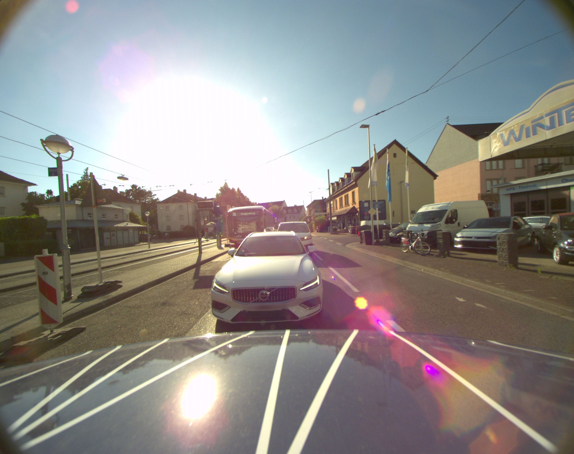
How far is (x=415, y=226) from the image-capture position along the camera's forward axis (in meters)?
11.5

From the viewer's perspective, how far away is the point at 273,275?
3307 mm

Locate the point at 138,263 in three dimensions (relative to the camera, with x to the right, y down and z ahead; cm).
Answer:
(-864, 197, 1161)

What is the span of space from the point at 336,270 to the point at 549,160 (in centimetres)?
888

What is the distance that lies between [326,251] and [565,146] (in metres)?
10.2

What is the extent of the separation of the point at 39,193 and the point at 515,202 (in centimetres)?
5881

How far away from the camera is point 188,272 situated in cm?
824

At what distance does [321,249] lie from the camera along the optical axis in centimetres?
1396

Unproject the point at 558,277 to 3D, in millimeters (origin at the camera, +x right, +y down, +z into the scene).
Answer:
(7002, 1251, 5212)

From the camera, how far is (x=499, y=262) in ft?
19.7

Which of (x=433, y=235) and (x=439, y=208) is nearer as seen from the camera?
(x=433, y=235)

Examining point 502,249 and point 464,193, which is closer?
point 502,249

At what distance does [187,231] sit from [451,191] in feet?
182

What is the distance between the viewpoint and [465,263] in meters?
7.51

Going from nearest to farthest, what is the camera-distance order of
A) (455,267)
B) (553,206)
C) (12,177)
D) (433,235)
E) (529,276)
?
(529,276), (455,267), (433,235), (553,206), (12,177)

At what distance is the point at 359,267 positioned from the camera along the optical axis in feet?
26.3

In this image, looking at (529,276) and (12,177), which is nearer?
(529,276)

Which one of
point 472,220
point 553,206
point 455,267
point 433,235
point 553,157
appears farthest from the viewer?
point 553,206

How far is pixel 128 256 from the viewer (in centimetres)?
1557

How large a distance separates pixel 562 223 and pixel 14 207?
5503 cm

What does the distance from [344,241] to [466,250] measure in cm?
1171

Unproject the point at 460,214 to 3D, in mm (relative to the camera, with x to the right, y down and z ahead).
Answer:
(9217, -792, 10795)

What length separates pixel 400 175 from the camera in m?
28.9
